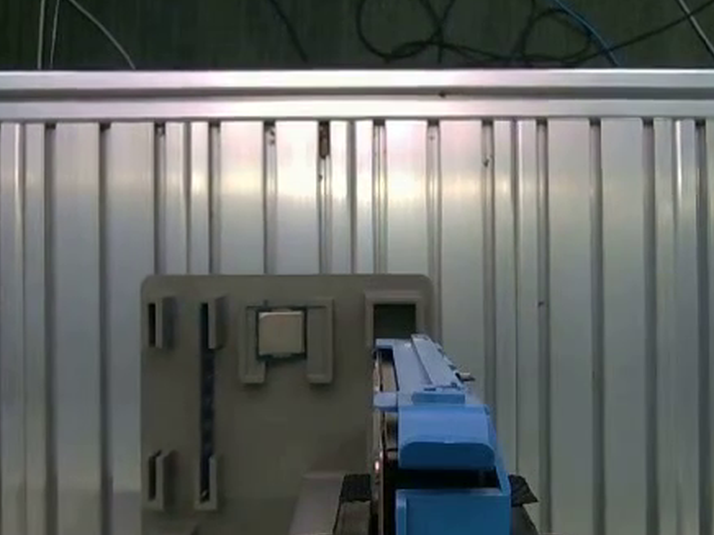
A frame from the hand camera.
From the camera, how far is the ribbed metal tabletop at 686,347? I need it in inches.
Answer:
18.5 inches
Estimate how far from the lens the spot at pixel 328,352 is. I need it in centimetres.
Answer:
46.0 centimetres
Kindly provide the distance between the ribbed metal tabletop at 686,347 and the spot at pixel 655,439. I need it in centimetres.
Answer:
7.2 centimetres
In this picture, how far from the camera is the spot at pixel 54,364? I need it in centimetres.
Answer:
48.2 centimetres
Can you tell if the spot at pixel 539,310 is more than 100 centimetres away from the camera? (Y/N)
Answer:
N
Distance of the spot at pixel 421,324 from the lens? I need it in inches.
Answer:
17.3 inches
